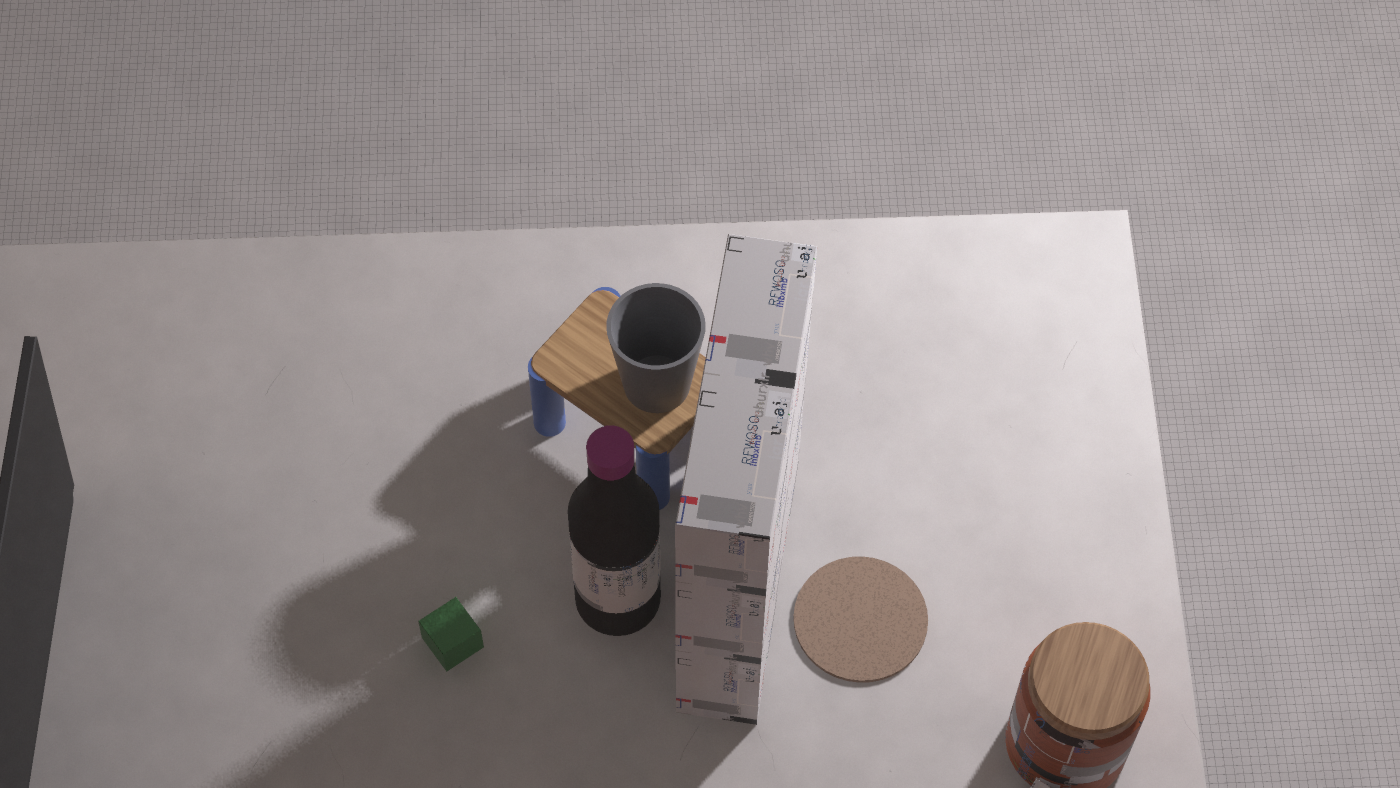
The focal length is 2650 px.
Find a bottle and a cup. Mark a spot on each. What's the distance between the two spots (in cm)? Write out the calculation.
Bottle: pixel (614, 538), depth ≈ 170.4 cm
Cup: pixel (656, 340), depth ≈ 182.3 cm
Difference in the image plane ≈ 13.2 cm
Depth difference = 182.3 − 170.4 = 11.9 cm
Total distance = √(difference in the image plane² + depth difference²) = √(13.2² + 11.9²) = 17.8 cm
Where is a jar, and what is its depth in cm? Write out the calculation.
Position in the image: (1078, 707)
Edge pixels: (1017, 689), (1140, 727)
Span in the image = √((1140 − 1017)² + (727 − 689)²) = 129 px
True span ≈ 8.2 cm
Depth = focal length × true span / span in the image = 2650 × 8.2 / 129 = 168.4 cm
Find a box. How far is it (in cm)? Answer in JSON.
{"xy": [741, 477], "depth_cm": 155.7}
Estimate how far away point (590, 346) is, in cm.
184.5
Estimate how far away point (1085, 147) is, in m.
2.876
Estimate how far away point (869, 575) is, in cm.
185.3
